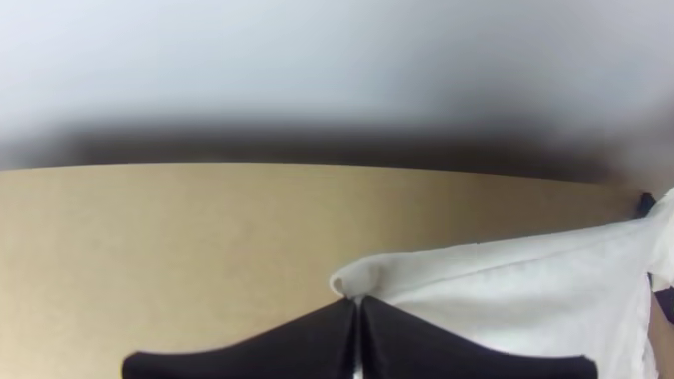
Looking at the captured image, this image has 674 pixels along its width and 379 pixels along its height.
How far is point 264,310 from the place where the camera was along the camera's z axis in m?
0.256

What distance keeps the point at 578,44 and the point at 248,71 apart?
428 mm

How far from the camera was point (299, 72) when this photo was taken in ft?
1.231

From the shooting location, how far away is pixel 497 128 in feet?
1.680

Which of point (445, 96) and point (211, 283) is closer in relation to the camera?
point (211, 283)

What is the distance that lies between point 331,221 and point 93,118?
33.6 cm

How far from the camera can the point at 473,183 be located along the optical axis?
391 mm

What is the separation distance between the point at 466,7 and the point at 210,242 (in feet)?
1.124

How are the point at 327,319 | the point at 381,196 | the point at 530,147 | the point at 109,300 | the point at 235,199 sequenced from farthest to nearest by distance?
the point at 530,147 → the point at 381,196 → the point at 235,199 → the point at 109,300 → the point at 327,319

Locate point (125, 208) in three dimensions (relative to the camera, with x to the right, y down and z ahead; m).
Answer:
(-0.185, 0.013, 0.260)

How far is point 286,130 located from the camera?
0.454 m

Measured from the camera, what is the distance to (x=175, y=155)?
450 mm

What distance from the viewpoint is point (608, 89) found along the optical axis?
43.6 cm

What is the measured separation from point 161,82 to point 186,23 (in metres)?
0.085

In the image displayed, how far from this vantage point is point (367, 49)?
1.174 feet

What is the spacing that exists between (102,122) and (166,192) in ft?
0.659

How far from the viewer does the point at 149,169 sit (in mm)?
284

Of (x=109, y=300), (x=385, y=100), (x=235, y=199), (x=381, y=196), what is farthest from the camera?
(x=385, y=100)

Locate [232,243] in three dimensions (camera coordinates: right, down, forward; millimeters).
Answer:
(-88, 44, 275)

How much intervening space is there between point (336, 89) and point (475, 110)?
213mm

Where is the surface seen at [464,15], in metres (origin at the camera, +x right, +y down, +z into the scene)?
(0.135, -0.193, 0.323)

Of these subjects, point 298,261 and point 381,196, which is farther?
point 381,196

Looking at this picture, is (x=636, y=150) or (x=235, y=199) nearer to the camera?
(x=235, y=199)
